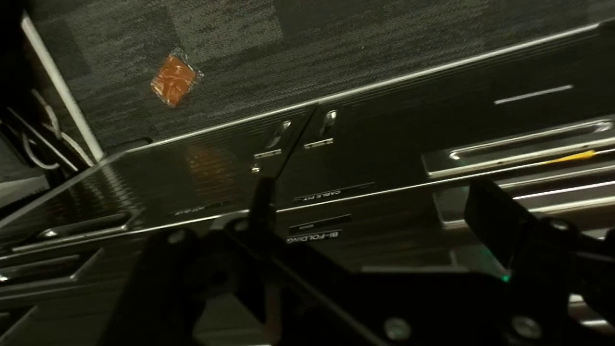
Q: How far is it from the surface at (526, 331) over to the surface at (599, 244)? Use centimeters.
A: approx. 7.1 cm
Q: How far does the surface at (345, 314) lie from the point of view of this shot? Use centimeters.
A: approx. 7.2 cm
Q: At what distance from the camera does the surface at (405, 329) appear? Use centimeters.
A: approx. 6.7 cm
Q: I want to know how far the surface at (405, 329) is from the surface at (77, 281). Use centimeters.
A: approx. 43.7 cm
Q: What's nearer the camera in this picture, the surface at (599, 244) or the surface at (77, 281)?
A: the surface at (599, 244)
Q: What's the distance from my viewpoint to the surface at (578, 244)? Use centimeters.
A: approx. 10.9 cm
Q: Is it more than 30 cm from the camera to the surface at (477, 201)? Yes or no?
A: no
